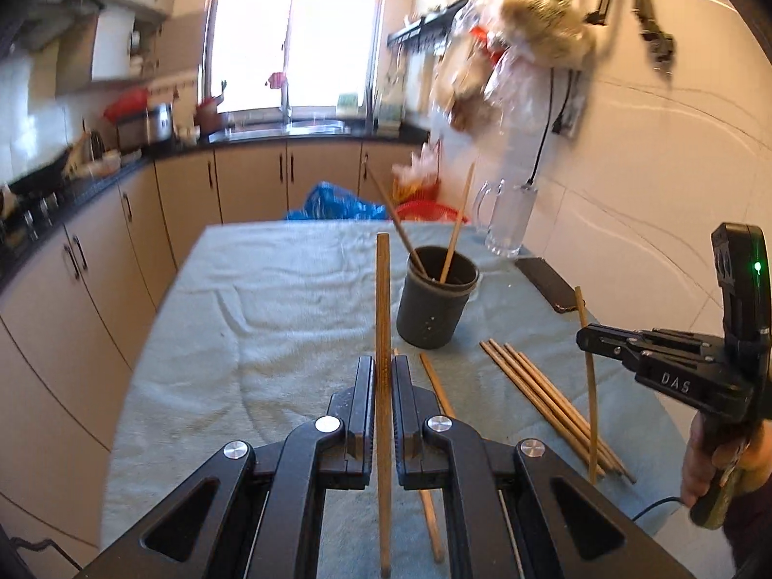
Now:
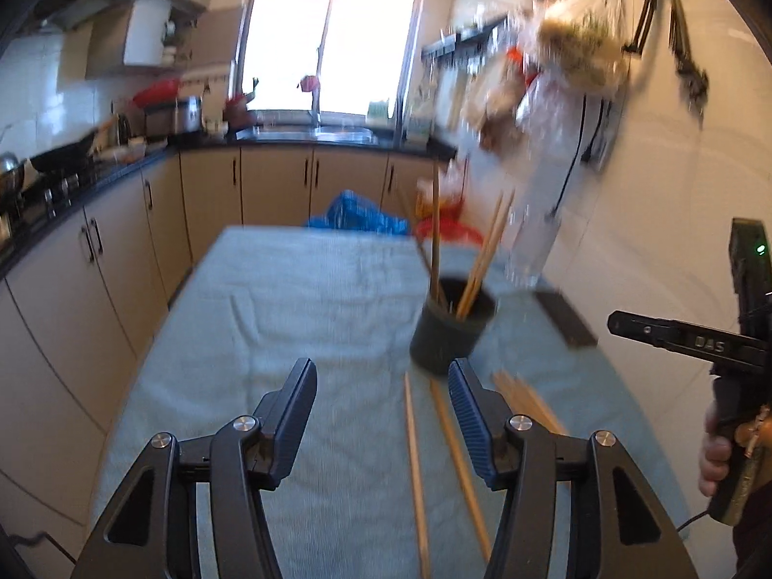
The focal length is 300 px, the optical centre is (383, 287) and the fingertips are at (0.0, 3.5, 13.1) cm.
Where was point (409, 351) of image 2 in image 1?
[396, 326]
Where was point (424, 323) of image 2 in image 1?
[407, 298]
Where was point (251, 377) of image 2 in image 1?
[242, 367]
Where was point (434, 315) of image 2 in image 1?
[416, 287]
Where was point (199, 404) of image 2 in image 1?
[193, 399]
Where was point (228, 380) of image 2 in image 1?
[220, 373]
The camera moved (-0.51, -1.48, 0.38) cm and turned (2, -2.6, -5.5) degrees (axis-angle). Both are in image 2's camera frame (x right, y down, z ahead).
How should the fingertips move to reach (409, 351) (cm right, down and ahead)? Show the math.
Same point in image 1: (396, 326)
Lens distortion: too large to triangulate
Depth ≈ 37.4 cm
Right of the camera = (x - centre x) * depth / focal length = (409 - 383) * 37.4 / 300 = 3.2 cm
Down from the camera = (y - centre y) * depth / focal length = (351 - 287) * 37.4 / 300 = 8.0 cm
Offset = (right, down, depth) - fingertips = (3.2, 8.0, 37.4) - (0.0, 3.5, 13.1) = (3.2, 4.5, 24.3) cm
Between the fingers? no
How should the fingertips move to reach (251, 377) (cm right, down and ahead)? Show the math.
Same point in image 1: (242, 367)
Lens distortion: too large to triangulate
Depth ≈ 29.9 cm
Right of the camera ≈ -14.7 cm
Down from the camera ≈ 9.9 cm
Offset = (right, down, depth) - fingertips = (-14.7, 9.9, 29.9) - (0.0, 3.5, 13.1) = (-14.7, 6.4, 16.8) cm
Between the fingers? no
